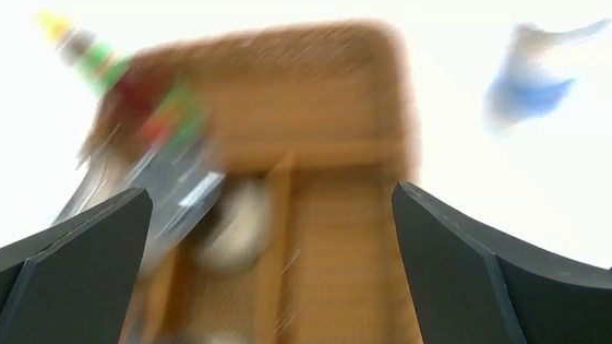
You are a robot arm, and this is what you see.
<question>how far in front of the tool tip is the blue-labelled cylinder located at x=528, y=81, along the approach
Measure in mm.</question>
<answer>About 127 mm, forward only.</answer>
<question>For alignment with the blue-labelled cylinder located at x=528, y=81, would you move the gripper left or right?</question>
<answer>right</answer>
